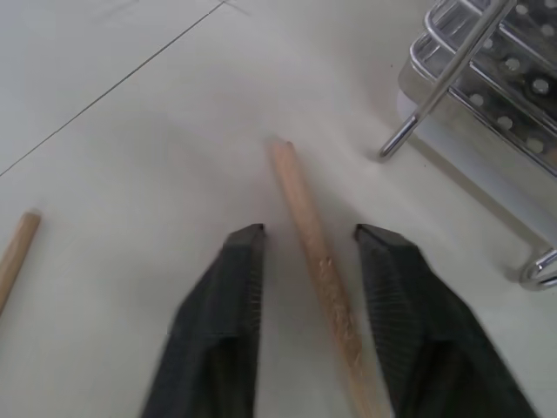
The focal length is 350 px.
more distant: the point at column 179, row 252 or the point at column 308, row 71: the point at column 308, row 71
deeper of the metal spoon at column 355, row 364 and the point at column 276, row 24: not in the image
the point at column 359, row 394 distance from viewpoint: 3.4 inches
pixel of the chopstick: column 309, row 235
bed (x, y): not visible
